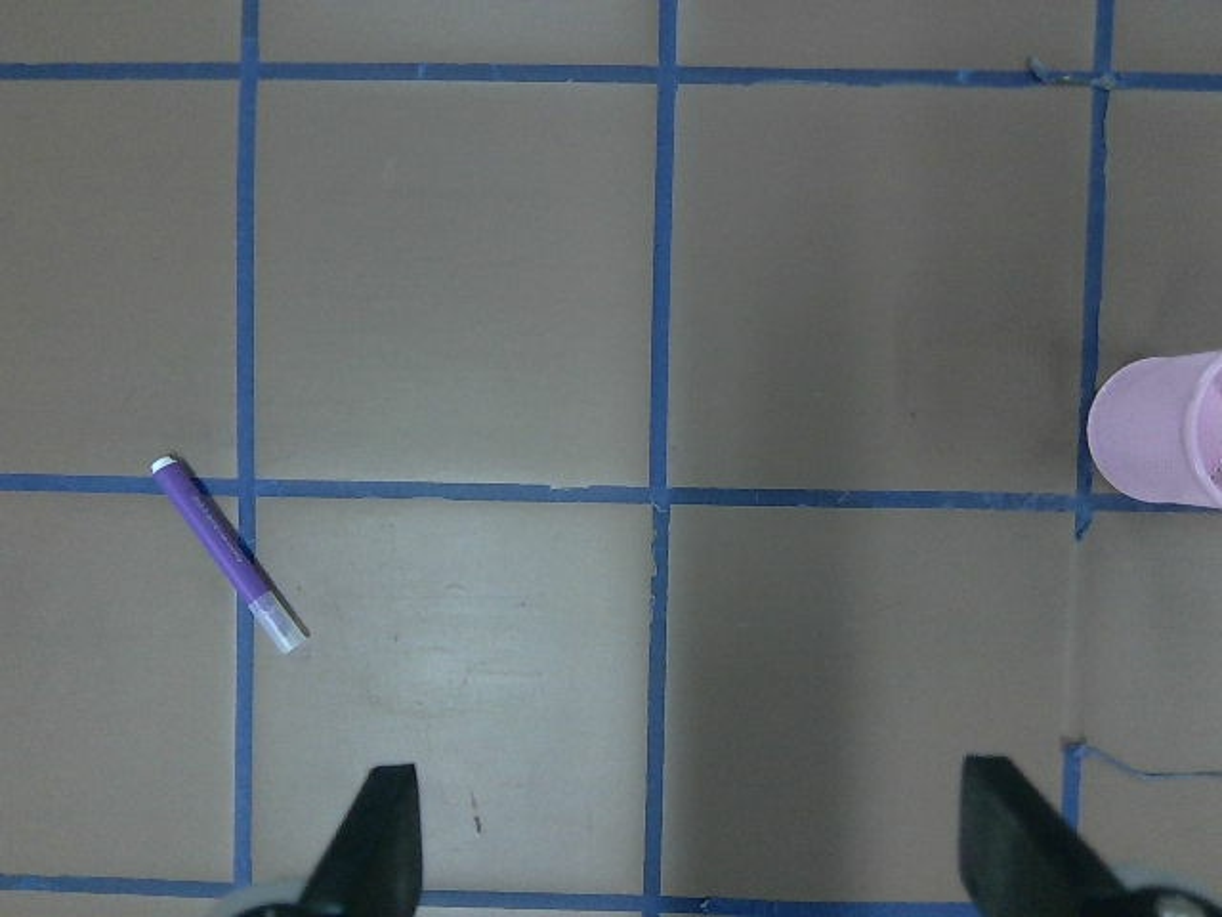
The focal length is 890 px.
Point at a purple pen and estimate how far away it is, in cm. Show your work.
Pixel: (218, 543)
Edge pixels: (161, 460), (297, 647)
Size in pixels = √((297 - 161)² + (647 - 460)²) = 231 px
True size ≈ 13.5 cm
Depth = focal length · true size / size in pixels = 890 · 13.5 / 231 = 52.0 cm
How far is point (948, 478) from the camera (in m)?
0.508
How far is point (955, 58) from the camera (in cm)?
50.1
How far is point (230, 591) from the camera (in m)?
0.521
